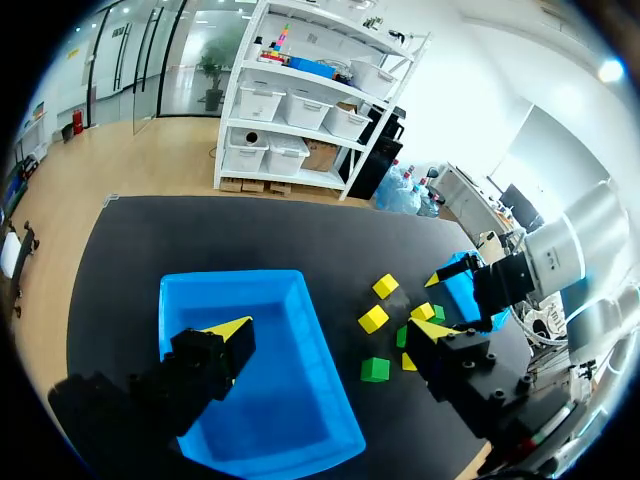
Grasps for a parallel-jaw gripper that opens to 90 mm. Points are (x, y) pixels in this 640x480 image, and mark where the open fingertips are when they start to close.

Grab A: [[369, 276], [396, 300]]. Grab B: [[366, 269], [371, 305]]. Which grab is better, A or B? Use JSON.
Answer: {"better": "A", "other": "misses"}

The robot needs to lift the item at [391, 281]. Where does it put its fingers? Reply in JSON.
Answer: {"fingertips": [[373, 278], [392, 298]]}

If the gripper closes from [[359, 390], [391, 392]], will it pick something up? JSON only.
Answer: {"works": false, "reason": "misses"}

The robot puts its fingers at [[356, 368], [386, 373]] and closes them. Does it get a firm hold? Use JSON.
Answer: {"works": true}

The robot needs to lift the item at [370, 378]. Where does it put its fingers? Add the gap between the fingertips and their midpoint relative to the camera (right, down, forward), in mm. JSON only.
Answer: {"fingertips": [[349, 363], [392, 376]], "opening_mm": 76, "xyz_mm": [62, 183, 261]}

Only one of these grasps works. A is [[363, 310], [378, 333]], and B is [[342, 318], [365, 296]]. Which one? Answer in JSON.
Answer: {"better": "A", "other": "misses"}

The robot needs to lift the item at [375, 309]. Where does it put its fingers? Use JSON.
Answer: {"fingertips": [[361, 310], [380, 331]]}

